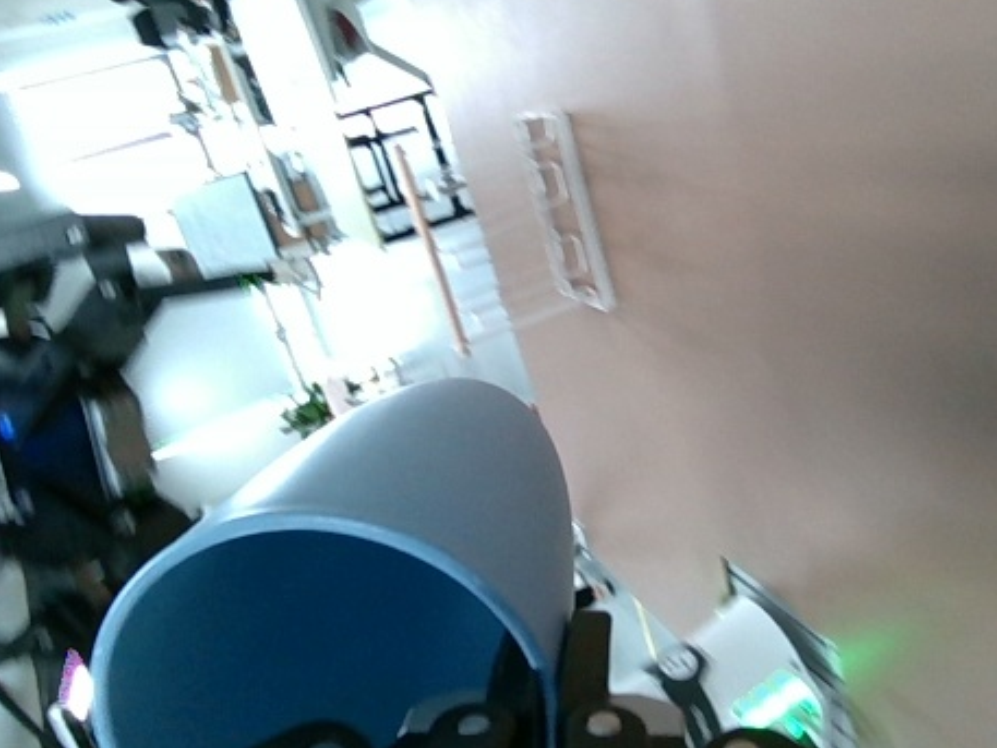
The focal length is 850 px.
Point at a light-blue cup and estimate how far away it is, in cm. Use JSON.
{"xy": [356, 589], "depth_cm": 20.0}
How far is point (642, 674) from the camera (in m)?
0.878
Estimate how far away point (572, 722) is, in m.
0.118
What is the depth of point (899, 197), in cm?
52.1
